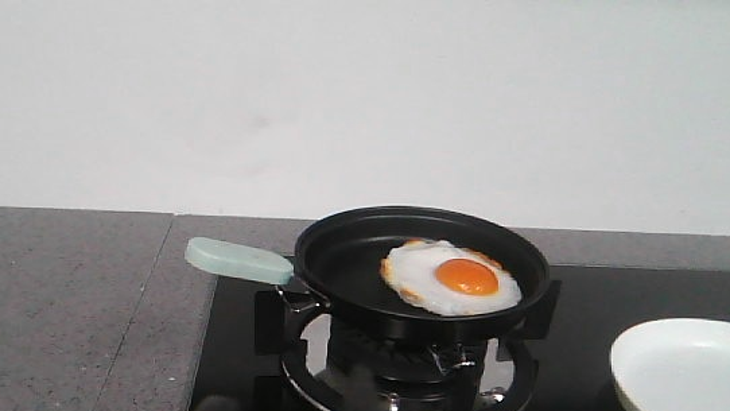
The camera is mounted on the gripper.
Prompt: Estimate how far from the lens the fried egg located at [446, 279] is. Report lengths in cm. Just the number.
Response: 43.1

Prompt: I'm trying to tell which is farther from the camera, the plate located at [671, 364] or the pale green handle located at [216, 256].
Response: plate

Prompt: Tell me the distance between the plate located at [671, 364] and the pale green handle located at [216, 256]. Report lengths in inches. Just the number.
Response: 13.4

